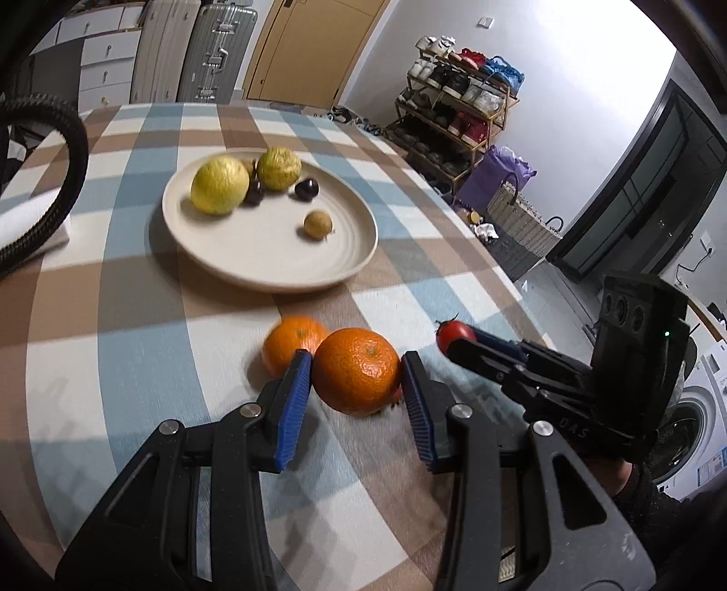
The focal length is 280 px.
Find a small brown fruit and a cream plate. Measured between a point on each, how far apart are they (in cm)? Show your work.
Small brown fruit: pixel (319, 224), depth ≈ 24.1 cm
Cream plate: pixel (261, 249), depth ≈ 22.1 cm
Difference across the image ≈ 5.1 cm
Depth difference = 24.1 − 22.1 = 2.0 cm
Total distance = √(difference across the image² + depth difference²) = √(5.1² + 2.0²) = 5.5 cm
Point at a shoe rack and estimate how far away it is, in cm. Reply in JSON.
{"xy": [495, 122], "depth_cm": 128.0}
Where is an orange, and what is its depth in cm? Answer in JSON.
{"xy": [354, 374], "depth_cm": 11.0}
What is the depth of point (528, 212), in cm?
91.2
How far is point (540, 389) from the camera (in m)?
0.128
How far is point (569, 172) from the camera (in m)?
1.133
